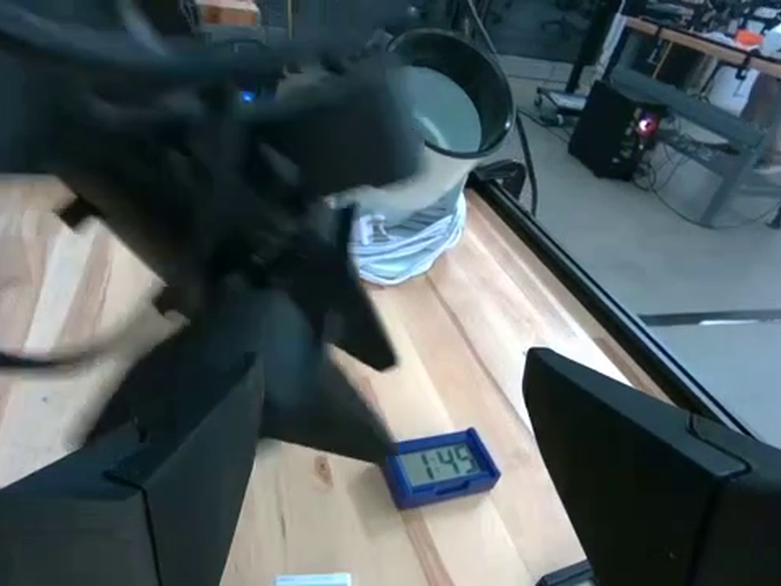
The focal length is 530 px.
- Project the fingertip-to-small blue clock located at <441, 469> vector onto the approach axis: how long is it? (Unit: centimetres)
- 15.2 centimeters.
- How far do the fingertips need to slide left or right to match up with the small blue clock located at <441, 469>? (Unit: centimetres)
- Right 3.8 centimeters.
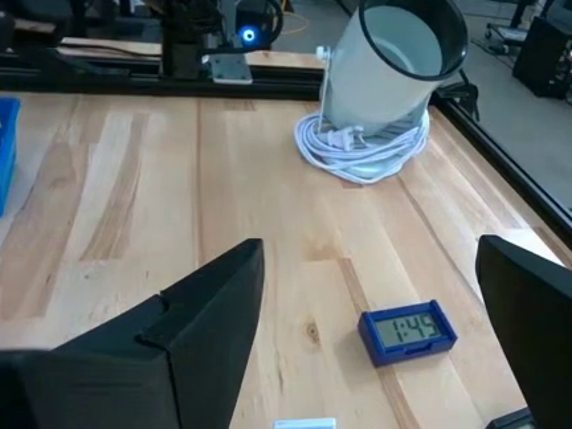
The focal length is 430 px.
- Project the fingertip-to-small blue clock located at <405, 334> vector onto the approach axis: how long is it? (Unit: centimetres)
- 15.1 centimeters.
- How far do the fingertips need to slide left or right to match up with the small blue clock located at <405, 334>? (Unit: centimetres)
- Right 3.5 centimeters.
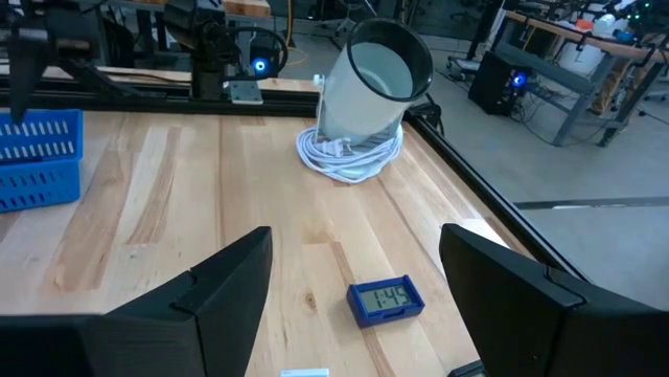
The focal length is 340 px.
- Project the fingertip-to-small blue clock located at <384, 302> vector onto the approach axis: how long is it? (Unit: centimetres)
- 15.1 centimeters.
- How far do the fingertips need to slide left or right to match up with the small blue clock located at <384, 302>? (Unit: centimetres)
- Right 3.5 centimeters.
